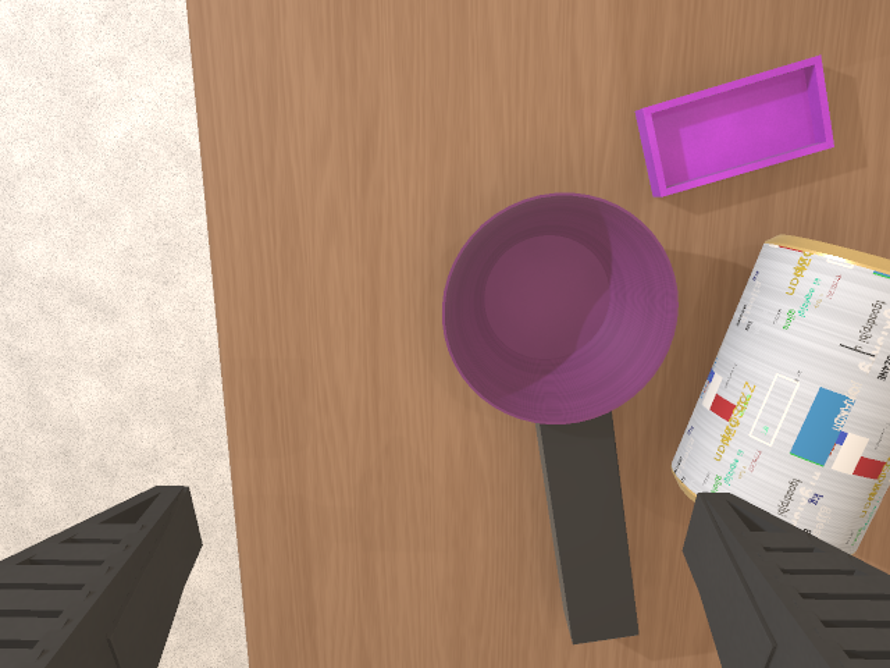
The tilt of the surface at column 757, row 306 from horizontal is 83°.
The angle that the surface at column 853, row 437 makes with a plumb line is 85°.
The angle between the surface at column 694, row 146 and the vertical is 90°.
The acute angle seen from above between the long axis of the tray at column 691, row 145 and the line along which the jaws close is 17°.
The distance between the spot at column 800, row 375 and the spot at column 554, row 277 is 4 in.
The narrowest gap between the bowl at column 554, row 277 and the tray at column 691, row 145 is 1 in.
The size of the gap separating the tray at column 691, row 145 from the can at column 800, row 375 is 1 in.
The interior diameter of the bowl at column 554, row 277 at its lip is 4 in.
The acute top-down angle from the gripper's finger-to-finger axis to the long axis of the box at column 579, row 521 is 79°.
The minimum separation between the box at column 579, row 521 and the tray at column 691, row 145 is 4 in.
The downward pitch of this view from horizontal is 77°.
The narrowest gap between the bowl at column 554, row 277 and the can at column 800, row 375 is 1 in.
